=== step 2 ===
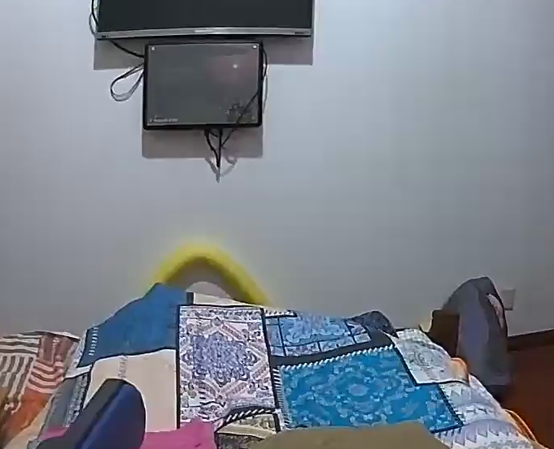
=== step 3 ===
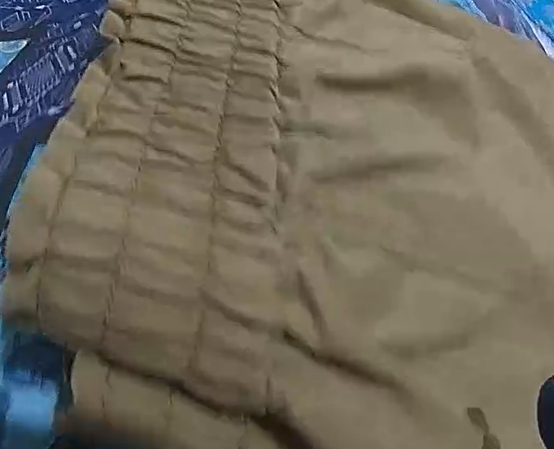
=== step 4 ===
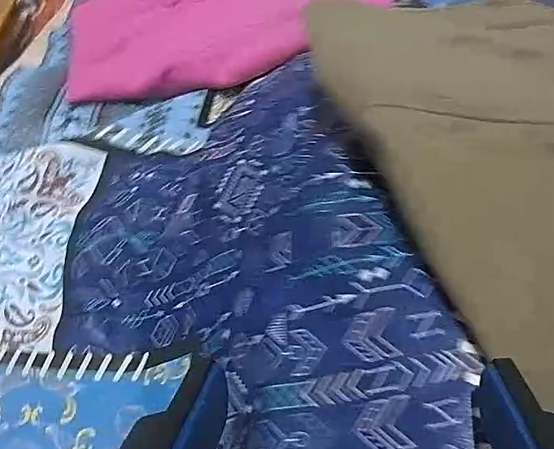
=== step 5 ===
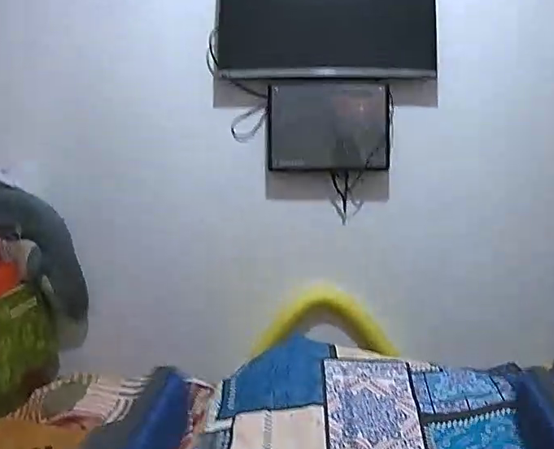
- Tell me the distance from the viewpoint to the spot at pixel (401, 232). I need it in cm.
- ~170 centimetres
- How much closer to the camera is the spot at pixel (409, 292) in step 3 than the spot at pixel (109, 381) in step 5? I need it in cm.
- 105 centimetres
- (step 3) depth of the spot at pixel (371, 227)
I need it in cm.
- ~13 centimetres
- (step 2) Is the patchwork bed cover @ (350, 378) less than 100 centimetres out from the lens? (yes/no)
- yes
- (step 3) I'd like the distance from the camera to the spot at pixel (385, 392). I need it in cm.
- ~11 centimetres
